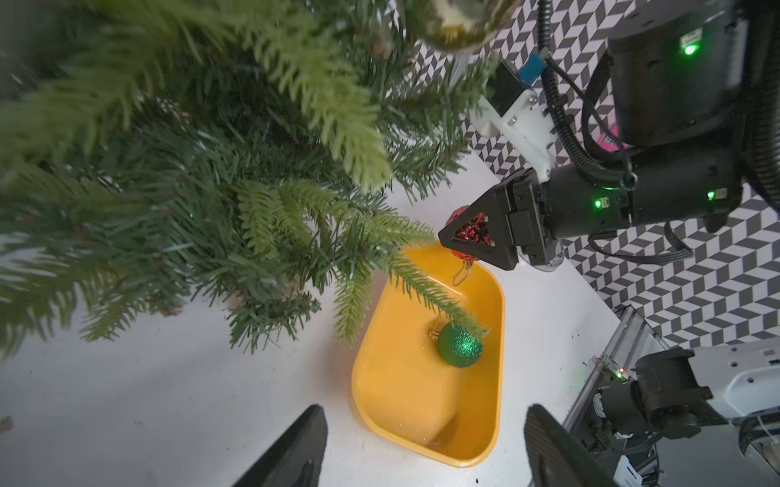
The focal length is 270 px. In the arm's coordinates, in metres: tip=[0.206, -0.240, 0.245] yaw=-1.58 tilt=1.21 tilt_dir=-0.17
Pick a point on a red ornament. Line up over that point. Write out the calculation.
Red ornament: pixel (472, 232)
Going straight down, the gripper lands at: (307, 465)
Error right in the image ≈ 0.090 m
Error up in the image ≈ 0.153 m
Image right, in the arm's axes = (cos(yaw), sin(yaw)) = (cos(-1.58), sin(-1.58)) = (-0.009, -1.000)
Image up, in the arm's axes = (-sin(yaw), cos(yaw)) = (1.000, -0.009)
Move = error right * image right + error up * image up = 0.090 * (-0.009, -1.000) + 0.153 * (1.000, -0.009) = (0.152, -0.091) m
Goal = tip + move = (0.206, -0.240) + (0.152, -0.091) = (0.358, -0.331) m
Length of the move = sqrt(0.152^2 + (-0.091)^2) = 0.177 m
Lined up already (within 0.02 m)? 0.177 >= 0.02, so no
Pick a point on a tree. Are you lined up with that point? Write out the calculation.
Tree: pixel (209, 130)
Going straight down, the gripper lands at: (307, 465)
Error right in the image ≈ -0.093 m
Error up in the image ≈ 0.085 m
Image right, in the arm's axes = (cos(yaw), sin(yaw)) = (cos(-1.58), sin(-1.58)) = (-0.009, -1.000)
Image up, in the arm's axes = (-sin(yaw), cos(yaw)) = (1.000, -0.009)
Move = error right * image right + error up * image up = -0.093 * (-0.009, -1.000) + 0.085 * (1.000, -0.009) = (0.086, 0.092) m
Goal = tip + move = (0.206, -0.240) + (0.086, 0.092) = (0.292, -0.148) m
Length of the move = sqrt(0.086^2 + 0.092^2) = 0.126 m
Lined up (within 0.02 m)? 0.126 >= 0.02, so no
